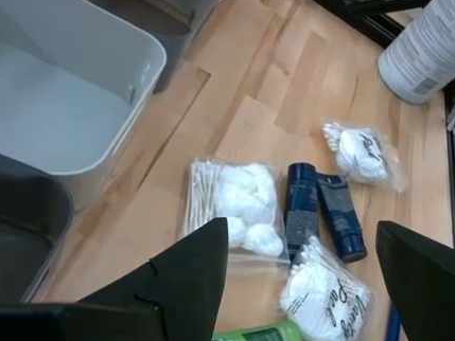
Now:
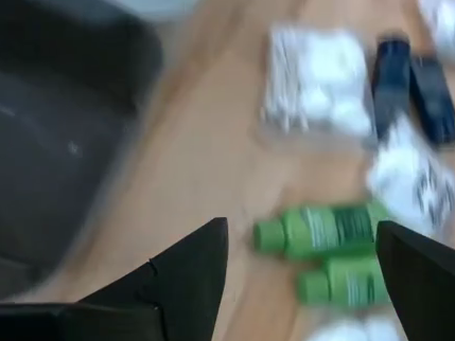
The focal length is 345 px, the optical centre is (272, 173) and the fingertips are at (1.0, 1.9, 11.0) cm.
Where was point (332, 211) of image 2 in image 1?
[245, 337]
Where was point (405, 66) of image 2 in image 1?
[313, 186]
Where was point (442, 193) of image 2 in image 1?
[353, 304]
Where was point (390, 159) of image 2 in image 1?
[301, 278]
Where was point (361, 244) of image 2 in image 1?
out of view
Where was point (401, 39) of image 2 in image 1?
[308, 163]
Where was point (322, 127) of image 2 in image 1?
[238, 253]
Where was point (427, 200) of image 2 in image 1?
[339, 315]
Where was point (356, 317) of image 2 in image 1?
out of view
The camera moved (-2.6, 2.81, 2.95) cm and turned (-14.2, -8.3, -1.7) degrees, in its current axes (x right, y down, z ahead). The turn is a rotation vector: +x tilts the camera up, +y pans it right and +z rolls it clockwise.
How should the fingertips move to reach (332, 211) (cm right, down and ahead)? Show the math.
In image 1: (245, 337)
Lens distortion: small
With the camera's turn undone = (245, 337) rotated by (14.2, 8.3, 1.7) degrees = (292, 241)
Disparity in x = 292 - 332 = -40 px
Pixels from centre = 292 - 272 = 20 px
Depth = (focal length * move right - pixels from centre * move ahead) / disparity = (345 * (-2.6) - 20 * 2.95) / (-40) = (-897 - 59) / (-40) = -956 / (-40) = 23.9 cm
Right of the camera = (x - centre x) * depth / focal length = (332 - 272) * 23.9 / 345 = 4.2 cm
Down from the camera = (y - centre y) * depth / focal length = (211 - 173) * 23.9 / 345 = 2.6 cm
Offset = (right, down, depth) - fingertips = (4.2, 2.6, 23.9) - (1.0, 1.9, 11.0) = (3.2, 0.7, 12.9) cm
Between the fingers? no
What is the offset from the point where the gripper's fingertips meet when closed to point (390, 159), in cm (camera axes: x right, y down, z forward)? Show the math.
In image 1: (301, 278)
Lens distortion: small
With the camera's turn undone = (301, 278) rotated by (14.2, 8.3, 1.7) degrees = (348, 192)
Disparity in x = 348 - 390 = -42 px
Pixels from centre = 348 - 272 = 76 px
Depth = (focal length * move right - pixels from centre * move ahead) / disparity = (345 * (-2.6) - 76 * 2.95) / (-42) = (-897 - 224.2) / (-42) = -1121.2 / (-42) = 26.7 cm
Right of the camera = (x - centre x) * depth / focal length = (390 - 272) * 26.7 / 345 = 9.1 cm
Down from the camera = (y - centre y) * depth / focal length = (159 - 173) * 26.7 / 345 = -1.1 cm
Offset = (right, down, depth) - fingertips = (9.1, -1.1, 26.7) - (1.0, 1.9, 11.0) = (8.1, -3.0, 15.7) cm
Between the fingers? no
